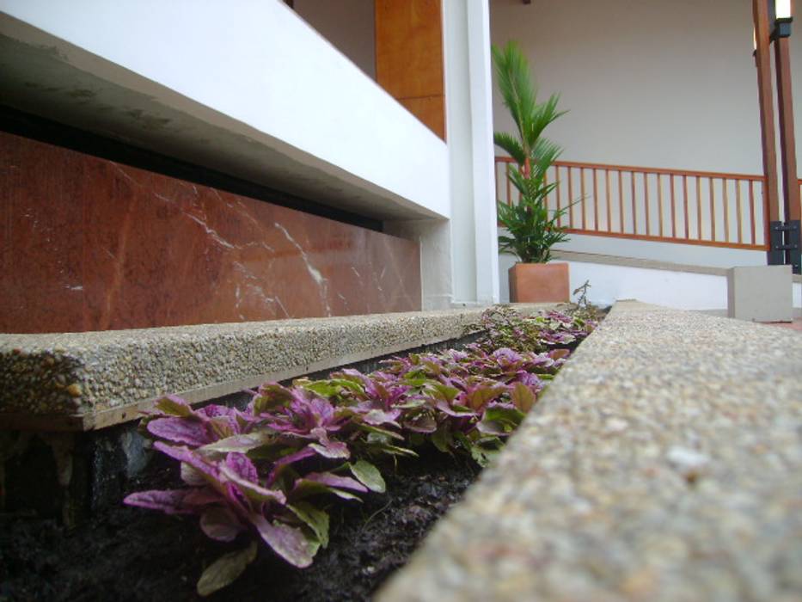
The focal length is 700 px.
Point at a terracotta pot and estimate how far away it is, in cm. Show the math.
Pixel: (539, 283)
Edge pixels: (510, 282), (567, 283)
Span in the image = sqrt((567 - 510)^2 + (283 - 282)^2) = 57 px
Real span ≈ 39.9 cm
Distance from the camera = focal length * real span / span in the image = 700 * 39.9 / 57 = 490.0 cm
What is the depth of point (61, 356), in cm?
168.4
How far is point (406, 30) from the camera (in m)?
4.393
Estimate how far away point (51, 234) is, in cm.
232.4
